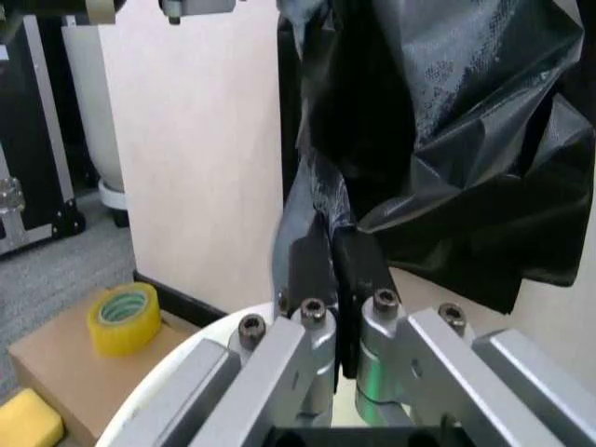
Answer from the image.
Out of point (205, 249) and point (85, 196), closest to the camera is point (205, 249).
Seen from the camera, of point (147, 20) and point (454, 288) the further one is point (147, 20).
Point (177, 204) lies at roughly 618 mm from the camera.
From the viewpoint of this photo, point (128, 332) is 532 mm away.
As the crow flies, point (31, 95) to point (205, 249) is 713 mm.
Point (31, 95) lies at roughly 872 mm from the camera.
